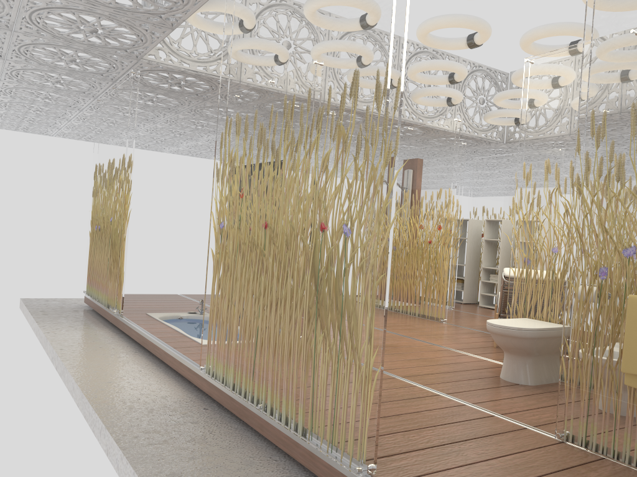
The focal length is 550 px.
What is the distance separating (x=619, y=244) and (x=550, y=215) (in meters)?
1.78

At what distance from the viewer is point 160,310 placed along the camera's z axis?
633 cm

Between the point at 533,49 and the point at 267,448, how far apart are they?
471cm

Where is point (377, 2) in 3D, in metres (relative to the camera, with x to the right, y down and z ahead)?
(0.25, -0.99, 2.31)

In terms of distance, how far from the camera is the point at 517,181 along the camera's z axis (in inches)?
183

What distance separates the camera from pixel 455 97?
7.50 m

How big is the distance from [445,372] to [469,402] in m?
0.79

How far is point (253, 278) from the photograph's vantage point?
3136 mm

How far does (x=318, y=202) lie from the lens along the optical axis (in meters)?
2.61

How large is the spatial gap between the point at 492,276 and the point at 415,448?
691cm

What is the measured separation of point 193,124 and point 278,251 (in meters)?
7.33

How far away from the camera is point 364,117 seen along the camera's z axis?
2340 millimetres

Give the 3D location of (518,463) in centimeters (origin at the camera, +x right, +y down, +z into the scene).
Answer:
(91, 103, 252)

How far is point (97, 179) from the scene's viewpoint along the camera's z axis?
702 cm

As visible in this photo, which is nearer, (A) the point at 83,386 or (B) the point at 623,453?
(B) the point at 623,453

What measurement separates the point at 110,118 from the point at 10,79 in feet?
6.44

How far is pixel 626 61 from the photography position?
8.79ft

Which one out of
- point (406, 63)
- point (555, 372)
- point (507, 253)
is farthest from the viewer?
point (507, 253)

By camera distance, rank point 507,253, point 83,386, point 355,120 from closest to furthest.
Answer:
point 355,120 → point 83,386 → point 507,253

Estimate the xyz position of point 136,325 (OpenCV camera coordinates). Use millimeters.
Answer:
(-1760, 839, 5335)

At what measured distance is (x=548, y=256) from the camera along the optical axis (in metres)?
4.37

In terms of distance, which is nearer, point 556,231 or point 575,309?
point 575,309

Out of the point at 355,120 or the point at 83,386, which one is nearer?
the point at 355,120
